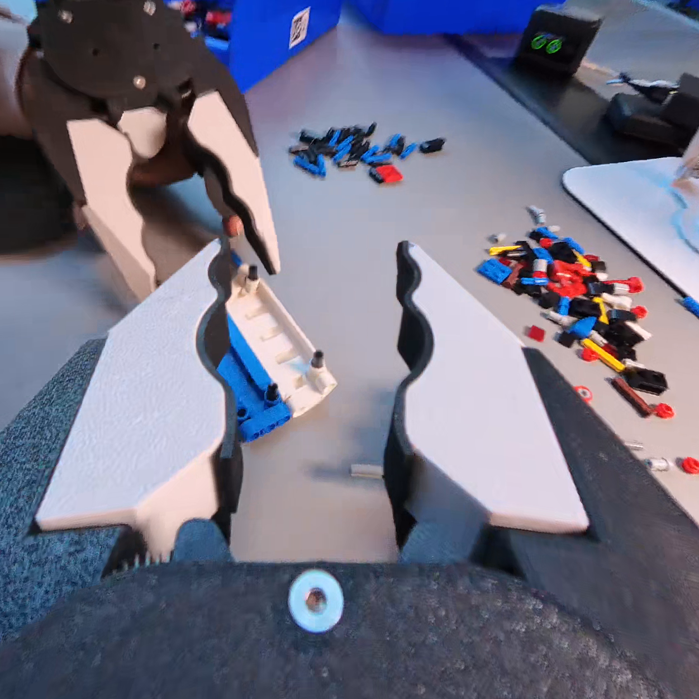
Q: Does point (x=379, y=529) fall at a range of less than 4 in from the camera? True or false?
A: false
Q: Does point (x=642, y=125) fall at a range of less than 9 in from the camera? True or false?
A: false
Q: Does point (x=623, y=649) fall at a range of less than 4 in from the camera? True or false?
A: true
